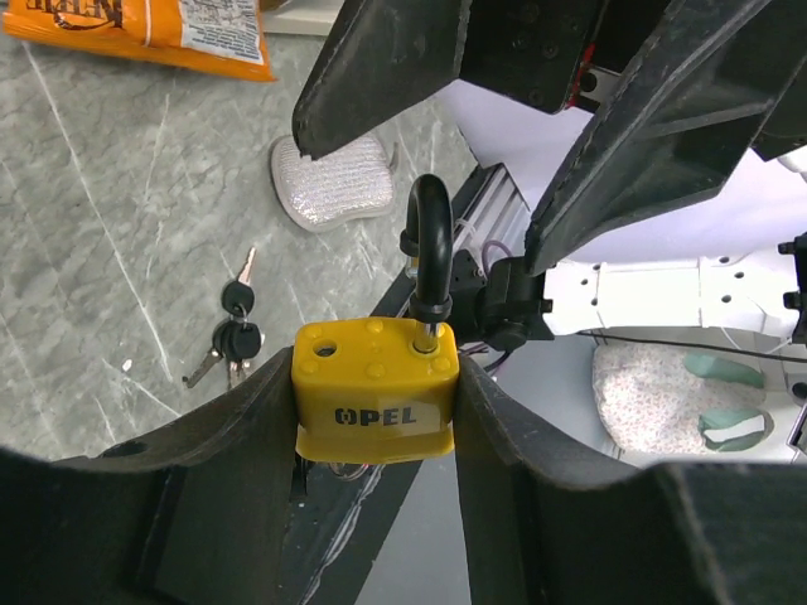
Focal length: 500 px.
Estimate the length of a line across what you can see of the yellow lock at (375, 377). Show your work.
Physical span ≈ 4.1 cm
Endpoints: (375, 318), (375, 463)
Apparent span = 463 − 318 = 145 px
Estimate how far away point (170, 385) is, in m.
0.362
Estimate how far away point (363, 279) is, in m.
0.516
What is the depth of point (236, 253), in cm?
41.4
